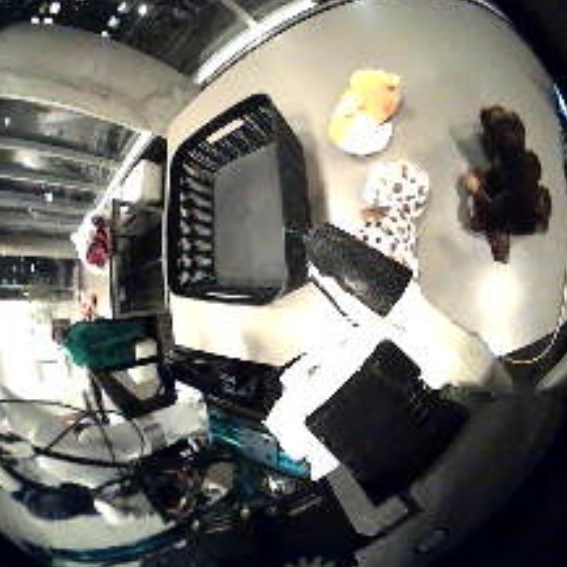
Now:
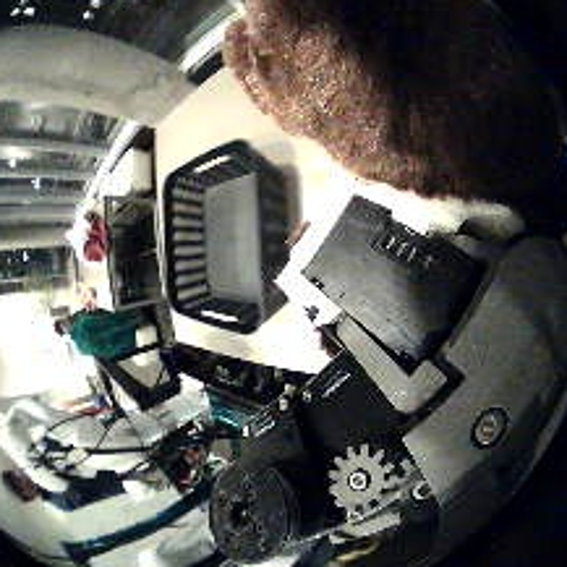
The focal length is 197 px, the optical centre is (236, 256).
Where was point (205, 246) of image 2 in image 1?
[213, 230]
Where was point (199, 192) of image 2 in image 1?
[210, 170]
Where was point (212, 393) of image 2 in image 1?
[213, 405]
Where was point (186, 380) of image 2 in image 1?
[184, 390]
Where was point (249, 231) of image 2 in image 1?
[266, 200]
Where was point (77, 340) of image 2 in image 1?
[72, 349]
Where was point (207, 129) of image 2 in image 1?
hidden
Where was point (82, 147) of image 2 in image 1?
[95, 158]
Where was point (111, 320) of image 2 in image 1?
[110, 330]
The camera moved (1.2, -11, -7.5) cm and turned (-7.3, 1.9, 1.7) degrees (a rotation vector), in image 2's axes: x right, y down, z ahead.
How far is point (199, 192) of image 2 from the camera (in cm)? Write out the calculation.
Same point in image 1: (210, 170)
Lens distortion: small
Corrected for the turn = (210, 170) rotated by (7.3, -1.9, -1.7) degrees = (198, 139)
Parallax in y = 139 - 192 = -53 px
Pixels from centre = 139 - 256 = -117 px
Depth = (focal length * move down - pixels from centre * move ahead) / parallax = (197 * (-11) - (-117) * (-7.5)) / (-53) = (-2167 - 877.5) / (-53) = -3044.5 / (-53) = 57.4 cm
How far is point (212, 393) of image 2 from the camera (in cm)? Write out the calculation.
Same point in image 1: (213, 405)
Lens distortion: too large to triangulate
Estimated depth: about 54.4 cm
